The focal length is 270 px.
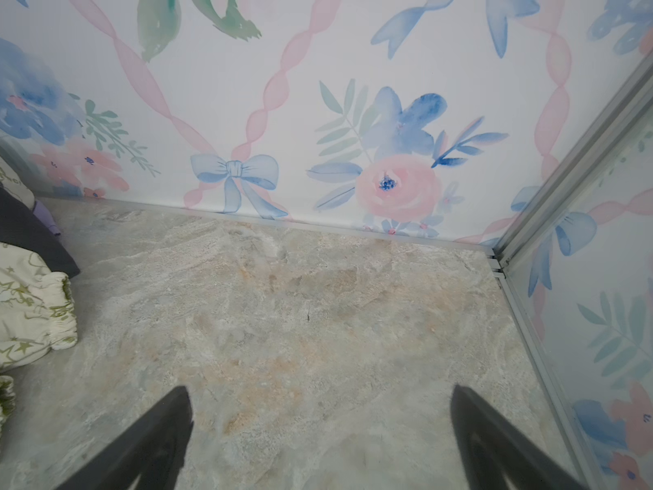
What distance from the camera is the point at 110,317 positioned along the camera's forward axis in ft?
1.137

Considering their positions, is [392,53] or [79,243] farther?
[79,243]

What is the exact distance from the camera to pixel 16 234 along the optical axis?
31.2 cm

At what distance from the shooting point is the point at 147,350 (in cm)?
32.7

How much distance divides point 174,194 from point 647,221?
672mm

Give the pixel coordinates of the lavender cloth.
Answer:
(47,217)

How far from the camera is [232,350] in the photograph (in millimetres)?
339

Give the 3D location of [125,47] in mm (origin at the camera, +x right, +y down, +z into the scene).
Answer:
(-249, -230, 336)

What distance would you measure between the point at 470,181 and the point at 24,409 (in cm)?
62.4

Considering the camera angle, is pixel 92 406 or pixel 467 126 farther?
pixel 467 126

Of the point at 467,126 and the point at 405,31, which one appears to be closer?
the point at 405,31

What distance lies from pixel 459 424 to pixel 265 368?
28.0cm

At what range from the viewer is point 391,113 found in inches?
14.91

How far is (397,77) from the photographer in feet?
1.142

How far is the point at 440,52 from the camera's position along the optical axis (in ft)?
1.077

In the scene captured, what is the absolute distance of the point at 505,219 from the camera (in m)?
0.496

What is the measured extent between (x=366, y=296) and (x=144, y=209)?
0.398 m

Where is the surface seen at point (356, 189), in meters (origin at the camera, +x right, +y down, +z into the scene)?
(0.049, -0.088, 0.466)
